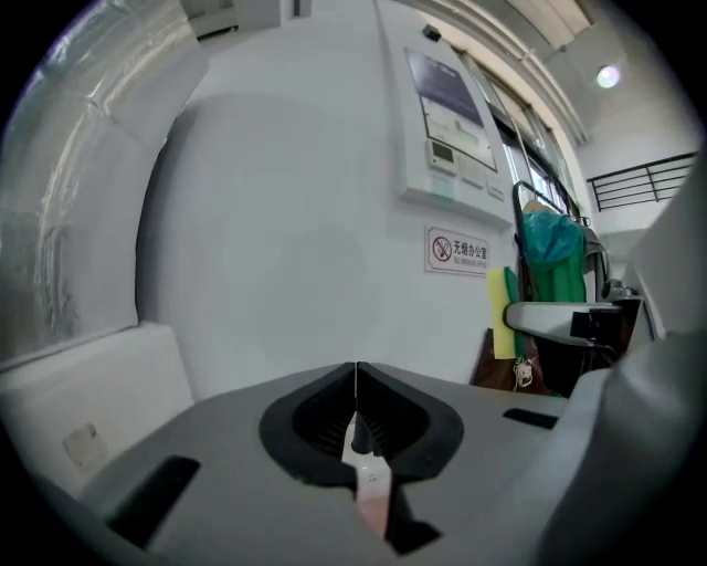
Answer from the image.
Quick check: how far is the point at column 495, row 179 from the point at column 391, row 335?
A) 0.278 m
B) 0.597 m
C) 0.060 m
D) 0.130 m
Answer: B
Quick check: how far is the point at column 305, row 274 from the point at column 328, row 199?
A) 0.069 m
B) 0.108 m
C) 0.171 m
Answer: C
Quick check: how far is the point at column 339, row 318 from the point at column 286, row 280?
A) 0.135 m
B) 0.083 m
Answer: A
What's the distance from my viewpoint to the point at column 339, row 318?
A) 0.345 m
B) 0.220 m
C) 0.540 m
Answer: A
camera distance: the point at column 495, row 179 less than the point at column 244, row 352?
A) Yes
B) No
Answer: B
Is it the point at column 391, row 335 or the point at column 286, row 280 that's closer to the camera?
A) the point at column 286, row 280
B) the point at column 391, row 335
Answer: A
Distance of the point at column 305, row 274 from the lens?
A) 0.330 m
B) 0.235 m
Answer: A
